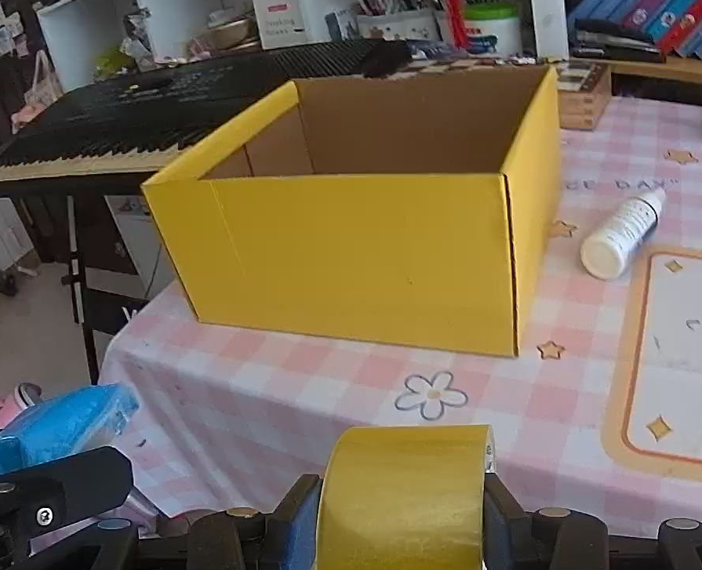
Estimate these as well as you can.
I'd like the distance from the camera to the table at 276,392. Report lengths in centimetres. approximately 35.2 cm
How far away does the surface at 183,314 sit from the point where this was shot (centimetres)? approximately 44.7 cm
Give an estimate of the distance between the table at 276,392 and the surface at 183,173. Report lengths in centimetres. approximately 16.7 cm
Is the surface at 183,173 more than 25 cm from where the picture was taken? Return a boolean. true
